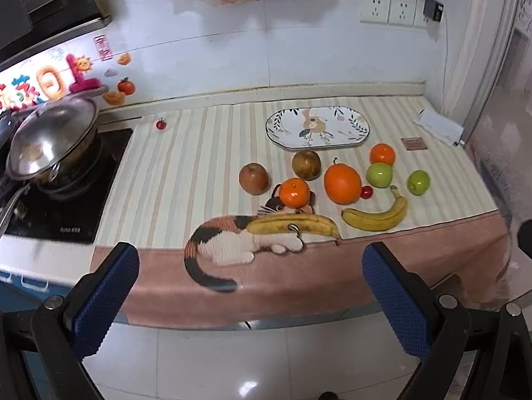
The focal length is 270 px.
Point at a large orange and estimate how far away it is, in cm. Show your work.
Position in the image: (342, 183)
Endpoints: (337, 204), (348, 165)
Size in the image = √((348 − 337)² + (204 − 165)²) = 41 px
True size ≈ 8.4 cm
Distance = focal length × true size ÷ size in the image = 270 × 8.4 ÷ 41 = 55.3 cm
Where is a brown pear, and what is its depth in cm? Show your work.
Position in the image: (306, 165)
Endpoints: (291, 167), (321, 164)
Size in the image = √((321 − 291)² + (167 − 164)²) = 30 px
True size ≈ 6.7 cm
Distance = focal length × true size ÷ size in the image = 270 × 6.7 ÷ 30 = 60.3 cm
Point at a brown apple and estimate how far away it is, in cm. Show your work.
Position in the image: (253, 178)
Endpoints: (246, 164), (261, 194)
Size in the image = √((261 − 246)² + (194 − 164)²) = 34 px
True size ≈ 7.3 cm
Distance = focal length × true size ÷ size in the image = 270 × 7.3 ÷ 34 = 58.0 cm
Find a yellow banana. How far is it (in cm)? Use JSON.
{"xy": [375, 217], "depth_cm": 50.0}
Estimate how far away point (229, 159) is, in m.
0.682
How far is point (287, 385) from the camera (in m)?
0.871
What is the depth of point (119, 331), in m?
1.061
